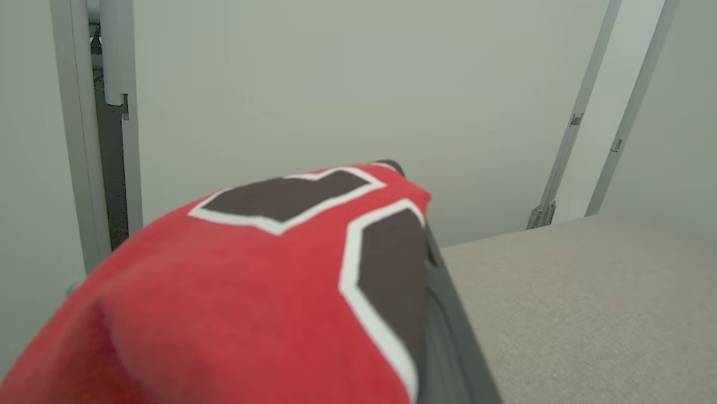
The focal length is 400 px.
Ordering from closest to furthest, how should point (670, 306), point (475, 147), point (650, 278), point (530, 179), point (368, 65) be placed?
point (670, 306), point (650, 278), point (368, 65), point (475, 147), point (530, 179)

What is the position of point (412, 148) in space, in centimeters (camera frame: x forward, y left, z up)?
(77.4, -10.9, 10.7)

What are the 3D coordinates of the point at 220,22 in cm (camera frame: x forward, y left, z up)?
(50.6, 17.8, 23.2)

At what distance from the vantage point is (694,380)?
344 mm

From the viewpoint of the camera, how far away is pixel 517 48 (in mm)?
794

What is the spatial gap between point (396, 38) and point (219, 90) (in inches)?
11.74

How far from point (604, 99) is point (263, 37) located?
89.0 cm

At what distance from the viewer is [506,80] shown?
823 millimetres

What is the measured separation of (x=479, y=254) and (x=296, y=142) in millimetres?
337

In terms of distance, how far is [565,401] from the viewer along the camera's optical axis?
0.320 metres

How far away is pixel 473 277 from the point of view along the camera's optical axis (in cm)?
48.8

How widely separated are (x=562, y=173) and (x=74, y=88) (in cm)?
114.4

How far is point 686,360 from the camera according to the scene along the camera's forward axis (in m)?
0.366

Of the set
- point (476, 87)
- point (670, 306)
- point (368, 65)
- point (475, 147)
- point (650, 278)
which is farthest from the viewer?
point (475, 147)

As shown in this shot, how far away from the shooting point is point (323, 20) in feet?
1.861

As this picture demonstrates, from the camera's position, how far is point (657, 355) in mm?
371

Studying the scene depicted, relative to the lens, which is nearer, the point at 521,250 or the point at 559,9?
the point at 521,250

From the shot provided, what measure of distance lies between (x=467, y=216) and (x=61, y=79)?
830 mm

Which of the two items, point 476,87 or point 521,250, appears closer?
point 521,250

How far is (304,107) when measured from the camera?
2.028ft

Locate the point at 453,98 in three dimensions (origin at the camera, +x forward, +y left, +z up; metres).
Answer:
(0.766, -0.192, 0.210)

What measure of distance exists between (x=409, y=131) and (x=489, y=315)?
42.4 centimetres

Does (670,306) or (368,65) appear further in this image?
(368,65)
